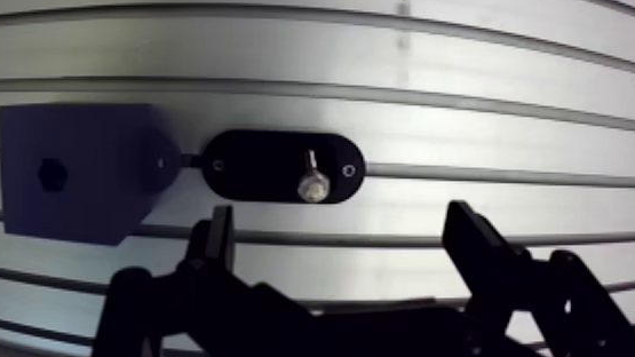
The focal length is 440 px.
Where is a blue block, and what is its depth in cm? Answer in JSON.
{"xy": [73, 188], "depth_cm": 22.0}
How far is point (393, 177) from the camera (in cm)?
29.1
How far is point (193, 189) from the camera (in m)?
0.291
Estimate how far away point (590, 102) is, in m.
0.276
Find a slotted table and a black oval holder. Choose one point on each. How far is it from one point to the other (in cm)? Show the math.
Slotted table: pixel (468, 85), depth ≈ 27.7 cm
Black oval holder: pixel (279, 166), depth ≈ 27.6 cm
Gap across the image ≈ 14.3 cm
Depth gap = 27.7 - 27.6 = 0.1 cm
Total distance = √(gap across the image² + depth gap²) = √(14.3² + 0.1²) = 14.3 cm
